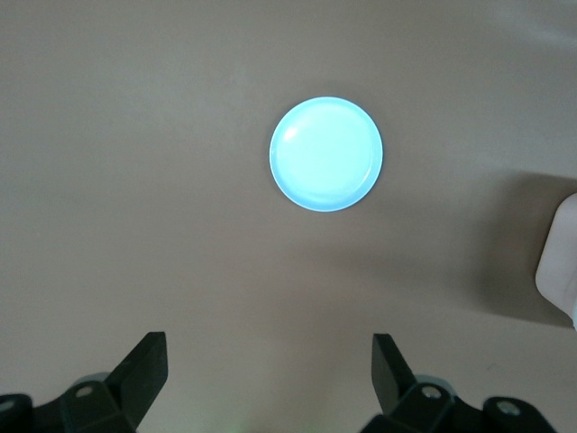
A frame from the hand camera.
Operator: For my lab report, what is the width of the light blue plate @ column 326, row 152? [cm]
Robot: Roughly 18.6 centimeters.
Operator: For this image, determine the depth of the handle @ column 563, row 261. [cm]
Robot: Roughly 53.7 centimeters.
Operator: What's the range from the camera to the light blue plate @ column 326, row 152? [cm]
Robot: Roughly 58.7 centimeters.
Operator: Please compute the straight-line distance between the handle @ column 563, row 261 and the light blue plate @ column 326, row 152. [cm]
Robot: Roughly 40.6 centimeters.
